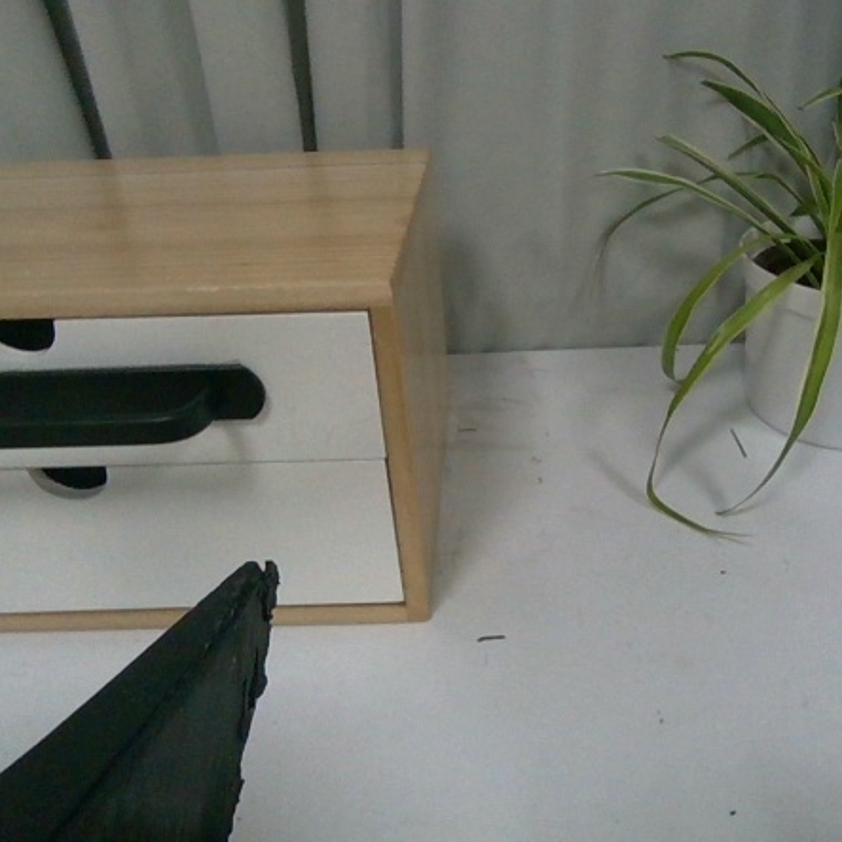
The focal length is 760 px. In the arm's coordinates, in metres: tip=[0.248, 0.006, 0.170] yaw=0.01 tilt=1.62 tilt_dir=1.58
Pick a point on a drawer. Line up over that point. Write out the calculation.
Drawer: at (315, 376)
Spot straight below the gripper: below the picture
Offset right in the picture ~ -0.089 m
Offset up in the picture ~ 0.230 m
Picture right, in the arm's axes = (cos(yaw), sin(yaw)) = (cos(0.01), sin(0.01)) = (1.000, 0.010)
Picture up, in the arm's axes = (-sin(yaw), cos(yaw)) = (-0.010, 1.000)
Move = offset right * picture right + offset up * picture up = -0.089 * (1.000, 0.010) + 0.230 * (-0.010, 1.000) = (-0.091, 0.229) m
New position = tip + move = (0.248, 0.006) + (-0.091, 0.229) = (0.157, 0.235) m
Length of the move = sqrt((-0.091)**2 + 0.229**2) = 0.246 m
Lined up before the move (within 0.02 m)? 0.246 >= 0.02, so no
